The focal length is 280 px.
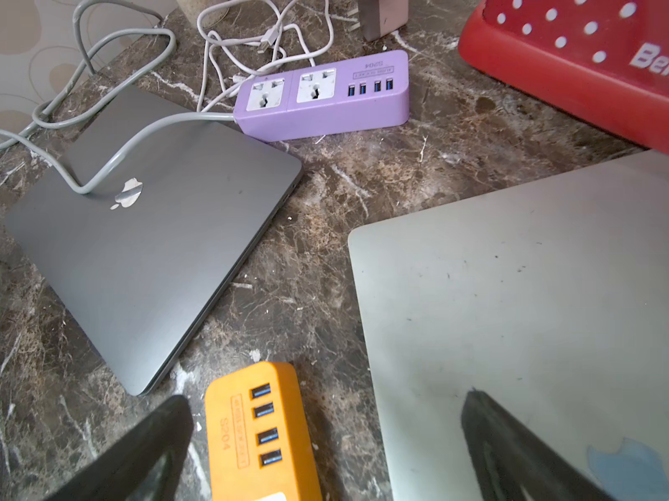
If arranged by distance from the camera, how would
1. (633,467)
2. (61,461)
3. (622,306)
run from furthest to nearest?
(61,461) > (622,306) > (633,467)

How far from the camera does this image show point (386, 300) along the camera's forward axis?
0.183 metres

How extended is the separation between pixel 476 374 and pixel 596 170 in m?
0.145

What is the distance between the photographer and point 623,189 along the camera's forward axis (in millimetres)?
176

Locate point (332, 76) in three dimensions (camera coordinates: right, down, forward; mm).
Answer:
(-2, -143, 247)

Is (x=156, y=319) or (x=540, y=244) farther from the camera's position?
(x=156, y=319)

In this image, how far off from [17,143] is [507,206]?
627 mm

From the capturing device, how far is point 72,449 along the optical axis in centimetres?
20.8

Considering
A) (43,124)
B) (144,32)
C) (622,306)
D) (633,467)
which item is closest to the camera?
(633,467)

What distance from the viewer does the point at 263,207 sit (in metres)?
0.233

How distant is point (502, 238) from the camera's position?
18.1cm

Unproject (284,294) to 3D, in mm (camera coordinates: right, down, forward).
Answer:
(-39, 31, 215)

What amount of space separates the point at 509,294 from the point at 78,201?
401 millimetres

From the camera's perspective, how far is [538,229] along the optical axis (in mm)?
178

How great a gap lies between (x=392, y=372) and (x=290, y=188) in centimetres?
15.4

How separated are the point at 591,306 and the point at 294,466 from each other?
0.178 m

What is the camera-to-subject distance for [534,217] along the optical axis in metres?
0.181

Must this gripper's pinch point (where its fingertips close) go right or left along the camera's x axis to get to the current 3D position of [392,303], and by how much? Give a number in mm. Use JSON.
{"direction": "right", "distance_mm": 39}

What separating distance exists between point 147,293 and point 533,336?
0.893ft

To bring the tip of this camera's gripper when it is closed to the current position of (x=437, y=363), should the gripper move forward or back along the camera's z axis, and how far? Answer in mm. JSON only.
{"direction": "forward", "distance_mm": 68}

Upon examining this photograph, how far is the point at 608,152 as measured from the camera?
0.199 m

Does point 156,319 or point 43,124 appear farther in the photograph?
point 43,124

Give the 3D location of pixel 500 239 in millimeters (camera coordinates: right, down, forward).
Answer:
(105, -7, 181)

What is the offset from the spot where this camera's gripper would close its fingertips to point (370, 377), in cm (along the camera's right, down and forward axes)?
(2.5, 2.6, 8.5)

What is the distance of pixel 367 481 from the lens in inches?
6.37

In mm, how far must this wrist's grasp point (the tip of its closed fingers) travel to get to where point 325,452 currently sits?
100
